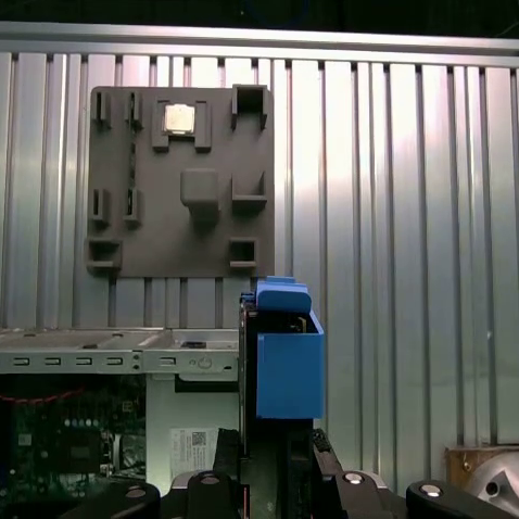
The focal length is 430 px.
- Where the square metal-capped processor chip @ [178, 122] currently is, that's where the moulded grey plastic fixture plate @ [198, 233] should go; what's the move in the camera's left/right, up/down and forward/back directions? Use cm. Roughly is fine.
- left: 2 centimeters, up: 12 centimeters and back: 1 centimeter
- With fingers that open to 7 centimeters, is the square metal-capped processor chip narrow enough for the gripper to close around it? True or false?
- true
